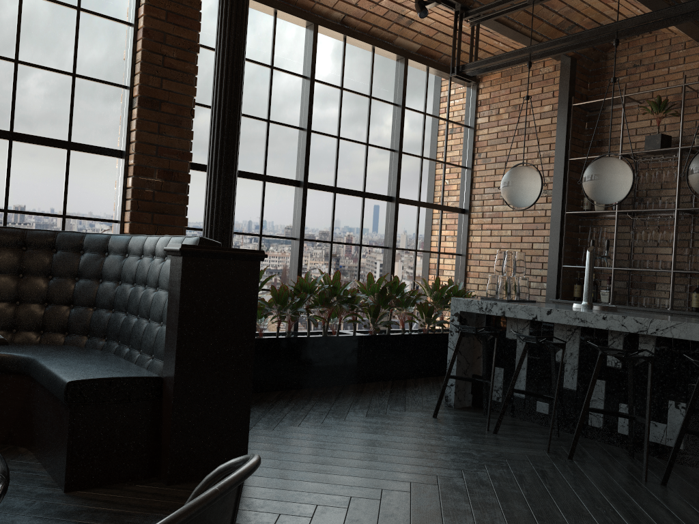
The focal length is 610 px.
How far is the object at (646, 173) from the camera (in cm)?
603.6
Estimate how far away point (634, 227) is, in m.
5.881
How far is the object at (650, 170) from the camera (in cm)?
584.6
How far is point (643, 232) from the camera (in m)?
5.985
